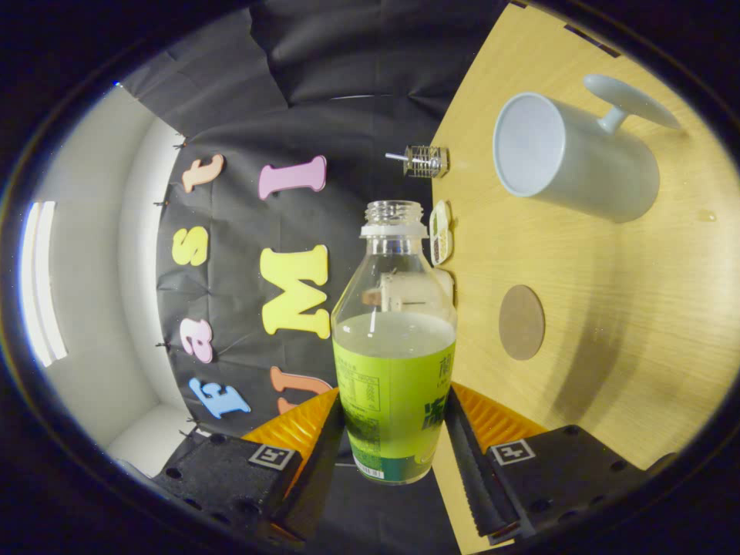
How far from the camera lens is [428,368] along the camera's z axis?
3.70 inches

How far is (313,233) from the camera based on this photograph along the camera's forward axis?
0.80 metres

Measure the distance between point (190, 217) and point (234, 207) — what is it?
26.4 cm

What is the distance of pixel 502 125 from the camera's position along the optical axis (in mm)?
92

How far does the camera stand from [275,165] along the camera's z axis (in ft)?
2.58

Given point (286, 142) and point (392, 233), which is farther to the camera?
point (286, 142)

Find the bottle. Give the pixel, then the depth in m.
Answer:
(392,347), 0.094 m

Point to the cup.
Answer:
(566, 154)

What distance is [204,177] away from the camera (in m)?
0.80

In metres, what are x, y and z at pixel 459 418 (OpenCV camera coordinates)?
(0.039, 0.072, 0.088)

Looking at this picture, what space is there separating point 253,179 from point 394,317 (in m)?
0.94

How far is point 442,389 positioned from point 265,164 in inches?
38.58

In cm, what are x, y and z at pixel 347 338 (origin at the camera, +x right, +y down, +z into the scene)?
(-1.0, 2.9, 10.0)

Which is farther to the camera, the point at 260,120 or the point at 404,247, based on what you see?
the point at 260,120

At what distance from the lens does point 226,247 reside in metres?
0.81

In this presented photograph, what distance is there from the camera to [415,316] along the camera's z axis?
0.10m

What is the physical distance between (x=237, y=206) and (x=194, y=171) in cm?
37.9

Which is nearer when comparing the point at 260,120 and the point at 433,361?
the point at 433,361

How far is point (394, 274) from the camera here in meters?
0.10
